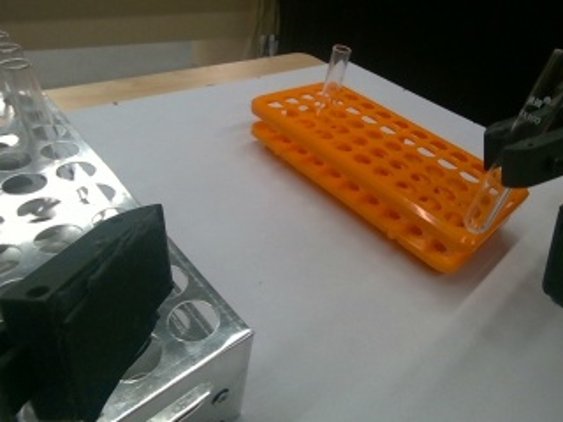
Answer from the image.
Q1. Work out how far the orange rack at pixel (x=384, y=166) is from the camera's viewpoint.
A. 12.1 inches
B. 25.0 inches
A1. A.

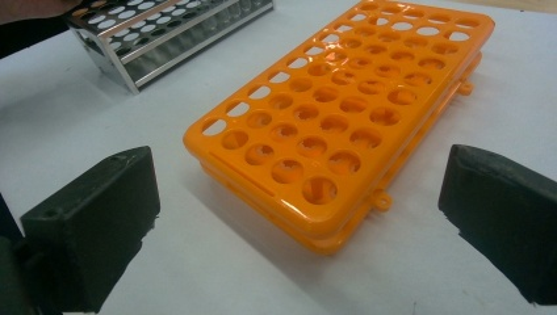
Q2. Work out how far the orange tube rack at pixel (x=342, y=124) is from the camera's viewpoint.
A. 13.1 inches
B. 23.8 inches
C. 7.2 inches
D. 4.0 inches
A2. C.

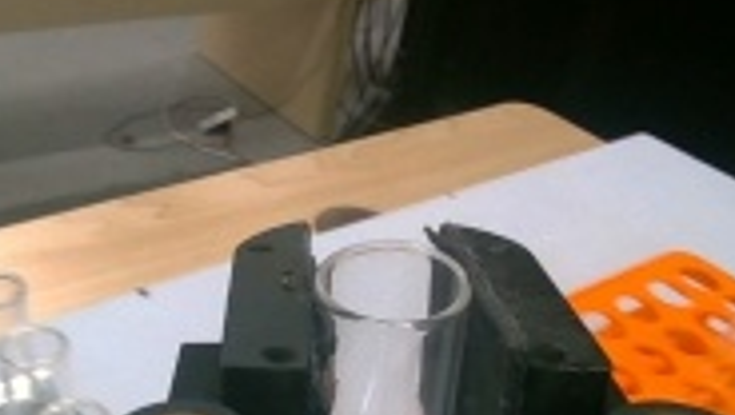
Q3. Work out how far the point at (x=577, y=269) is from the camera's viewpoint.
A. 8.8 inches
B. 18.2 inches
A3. B.

